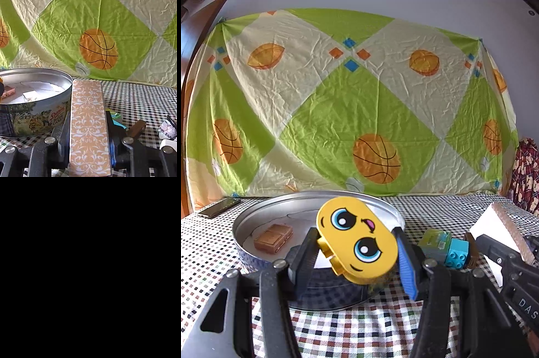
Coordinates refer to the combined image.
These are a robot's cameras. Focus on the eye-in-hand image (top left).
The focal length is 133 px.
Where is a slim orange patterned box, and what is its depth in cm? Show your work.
Position in the image: (89, 126)
Edge pixels: (70, 128), (107, 129)
Size in the image = sqrt((107 - 70)^2 + (129 - 128)^2) = 37 px
Physical size ≈ 2.4 cm
Distance from the camera = focal length * physical size / size in the image = 133 * 2.4 / 37 = 8.6 cm
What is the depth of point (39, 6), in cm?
49.3
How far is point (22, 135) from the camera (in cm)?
19.5
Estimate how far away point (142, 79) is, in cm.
52.1
